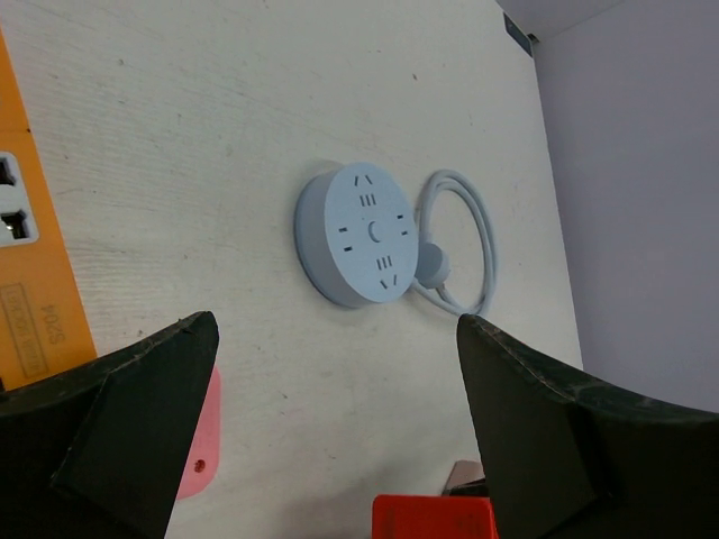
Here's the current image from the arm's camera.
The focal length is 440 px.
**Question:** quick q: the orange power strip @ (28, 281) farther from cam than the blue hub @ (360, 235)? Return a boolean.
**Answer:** False

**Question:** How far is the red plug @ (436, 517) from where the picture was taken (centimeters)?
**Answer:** 20.6 centimeters.

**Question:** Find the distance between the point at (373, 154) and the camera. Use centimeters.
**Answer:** 36.8 centimeters.

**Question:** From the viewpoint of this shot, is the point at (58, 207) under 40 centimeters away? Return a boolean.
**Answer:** True

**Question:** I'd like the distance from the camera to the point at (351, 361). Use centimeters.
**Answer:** 31.4 centimeters.

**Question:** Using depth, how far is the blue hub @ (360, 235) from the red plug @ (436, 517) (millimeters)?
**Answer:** 170 millimeters.

